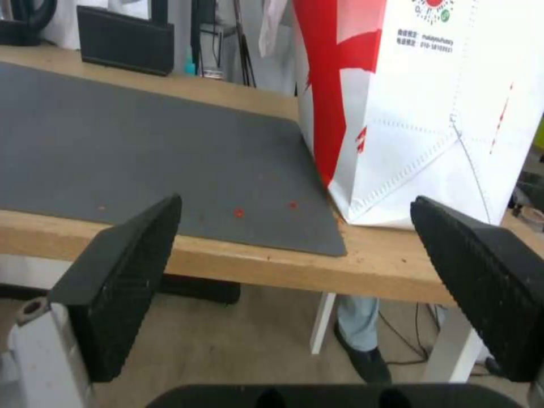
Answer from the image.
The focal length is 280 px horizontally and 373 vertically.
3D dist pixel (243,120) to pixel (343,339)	98.2 cm
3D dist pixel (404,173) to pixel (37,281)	136.4 cm
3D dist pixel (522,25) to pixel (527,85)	4.5 cm
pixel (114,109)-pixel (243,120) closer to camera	pixel (114,109)
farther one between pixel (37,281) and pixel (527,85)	pixel (37,281)
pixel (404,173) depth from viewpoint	30.1 cm
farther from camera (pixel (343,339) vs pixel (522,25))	pixel (343,339)
